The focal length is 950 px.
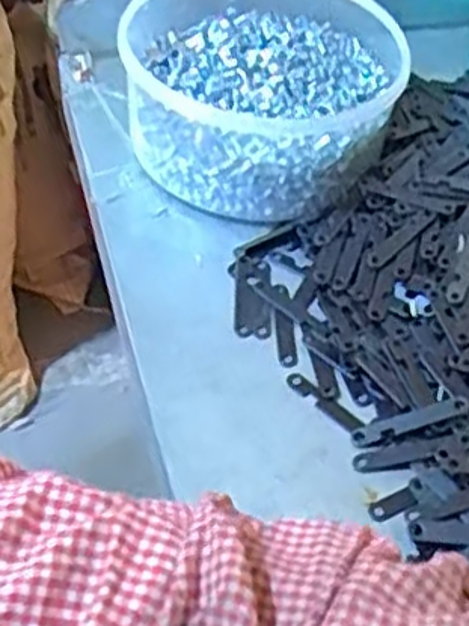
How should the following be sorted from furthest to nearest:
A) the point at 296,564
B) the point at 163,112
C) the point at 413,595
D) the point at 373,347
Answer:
1. the point at 163,112
2. the point at 373,347
3. the point at 296,564
4. the point at 413,595

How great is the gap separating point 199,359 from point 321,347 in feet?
0.189

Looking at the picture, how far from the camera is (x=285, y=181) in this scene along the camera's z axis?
485mm

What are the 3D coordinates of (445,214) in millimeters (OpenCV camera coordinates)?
(109, -50, 487)

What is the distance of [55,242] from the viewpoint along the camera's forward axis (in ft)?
5.353

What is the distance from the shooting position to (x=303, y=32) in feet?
1.790

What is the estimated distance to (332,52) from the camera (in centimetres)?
53.4

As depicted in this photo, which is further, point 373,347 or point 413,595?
point 373,347

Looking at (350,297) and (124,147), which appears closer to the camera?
(350,297)

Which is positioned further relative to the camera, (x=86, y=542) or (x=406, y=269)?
(x=406, y=269)

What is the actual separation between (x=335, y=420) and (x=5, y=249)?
40.46 inches

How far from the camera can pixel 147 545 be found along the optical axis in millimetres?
289

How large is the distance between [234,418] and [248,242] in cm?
11.4

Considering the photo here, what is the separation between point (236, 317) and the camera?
0.451m

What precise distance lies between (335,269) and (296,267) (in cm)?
2.1

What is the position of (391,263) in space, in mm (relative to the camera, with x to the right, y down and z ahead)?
(78, -25, 470)

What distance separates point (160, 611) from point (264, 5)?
0.391 meters

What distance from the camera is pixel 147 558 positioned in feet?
0.936

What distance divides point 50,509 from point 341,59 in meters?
0.331

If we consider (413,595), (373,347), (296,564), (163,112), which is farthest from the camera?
(163,112)

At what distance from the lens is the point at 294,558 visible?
0.977 ft

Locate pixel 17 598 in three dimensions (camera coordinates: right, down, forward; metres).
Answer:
(-0.062, 0.081, 0.269)

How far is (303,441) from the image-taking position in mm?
407
